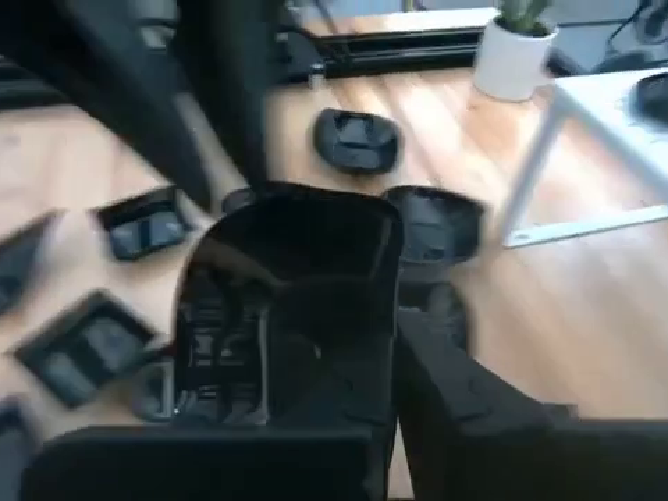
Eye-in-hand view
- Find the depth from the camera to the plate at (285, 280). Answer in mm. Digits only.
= 131
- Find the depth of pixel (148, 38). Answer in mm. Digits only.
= 101
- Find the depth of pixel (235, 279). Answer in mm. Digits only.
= 137
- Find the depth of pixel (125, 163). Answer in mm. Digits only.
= 412
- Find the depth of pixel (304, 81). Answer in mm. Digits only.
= 519
